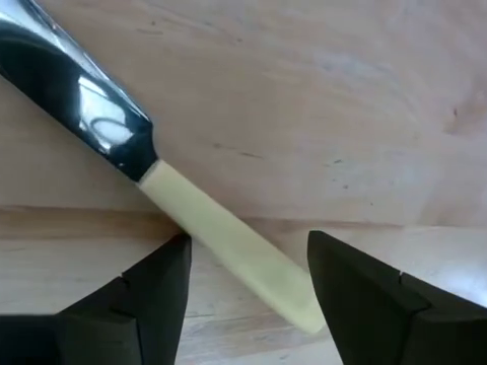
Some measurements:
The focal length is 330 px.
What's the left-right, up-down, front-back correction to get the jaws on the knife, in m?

Left 0.046 metres, up 0.061 metres and back 0.034 metres

